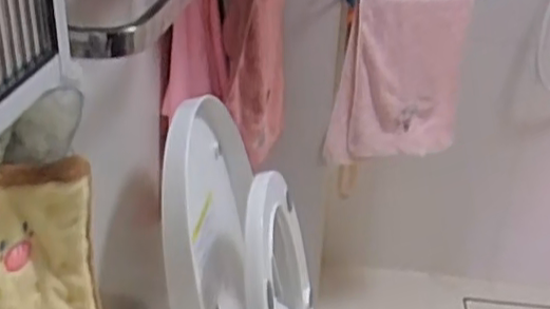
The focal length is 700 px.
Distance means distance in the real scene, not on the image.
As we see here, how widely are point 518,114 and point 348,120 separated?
2.150 ft

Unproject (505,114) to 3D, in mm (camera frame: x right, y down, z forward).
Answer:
(627, -109, 1894)

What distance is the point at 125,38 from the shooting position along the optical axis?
19.69 inches

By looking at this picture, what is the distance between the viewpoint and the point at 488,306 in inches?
80.32

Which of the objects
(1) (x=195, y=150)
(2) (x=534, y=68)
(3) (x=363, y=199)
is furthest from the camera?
(3) (x=363, y=199)

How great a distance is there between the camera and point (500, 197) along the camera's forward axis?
2074 millimetres

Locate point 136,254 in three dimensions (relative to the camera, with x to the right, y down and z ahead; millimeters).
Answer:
(-246, 179, 1258)

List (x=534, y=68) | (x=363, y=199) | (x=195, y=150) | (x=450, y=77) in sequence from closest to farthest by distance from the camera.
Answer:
(x=195, y=150) → (x=450, y=77) → (x=534, y=68) → (x=363, y=199)

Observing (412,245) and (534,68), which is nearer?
(534,68)

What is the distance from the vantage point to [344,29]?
1.458 metres

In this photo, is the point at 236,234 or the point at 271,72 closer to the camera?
the point at 236,234

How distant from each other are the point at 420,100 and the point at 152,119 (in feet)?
2.172

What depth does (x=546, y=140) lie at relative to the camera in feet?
6.467

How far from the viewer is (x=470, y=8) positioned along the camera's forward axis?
4.929 feet

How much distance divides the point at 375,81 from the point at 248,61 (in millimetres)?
458

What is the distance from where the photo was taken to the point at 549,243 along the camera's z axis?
82.71 inches

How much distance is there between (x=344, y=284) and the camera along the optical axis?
7.172ft

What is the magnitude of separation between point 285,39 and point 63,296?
81.2 cm

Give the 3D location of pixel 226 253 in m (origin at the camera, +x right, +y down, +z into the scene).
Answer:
(-0.074, 0.152, 1.079)

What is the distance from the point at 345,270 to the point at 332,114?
789 mm

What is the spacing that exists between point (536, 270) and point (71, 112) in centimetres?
187.0

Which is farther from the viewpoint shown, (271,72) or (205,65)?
(271,72)

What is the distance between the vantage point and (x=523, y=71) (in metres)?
1.811
